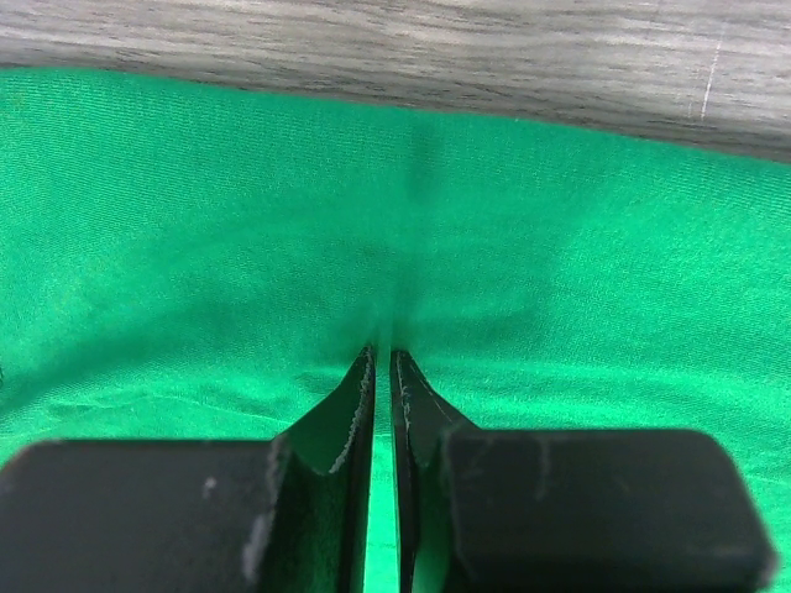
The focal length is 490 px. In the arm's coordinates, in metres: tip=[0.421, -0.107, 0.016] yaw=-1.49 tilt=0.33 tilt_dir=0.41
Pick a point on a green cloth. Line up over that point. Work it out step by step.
Green cloth: pixel (210, 243)
Going straight down, the gripper lands at: (385, 358)
Error right in the image ≈ -0.048 m
Error up in the image ≈ 0.036 m
Image right, in the arm's axes = (cos(yaw), sin(yaw)) = (cos(-1.49), sin(-1.49)) = (0.081, -0.997)
Image up, in the arm's axes = (-sin(yaw), cos(yaw)) = (0.997, 0.081)
Move = error right × image right + error up × image up = -0.048 × (0.081, -0.997) + 0.036 × (0.997, 0.081) = (0.032, 0.051) m
Target = tip + move = (0.421, -0.107) + (0.032, 0.051) = (0.453, -0.056) m
Length of the move = √(0.032² + 0.051²) = 0.060 m
Lined up before moving (within 0.02 m)? 0.060 ≥ 0.02, so no
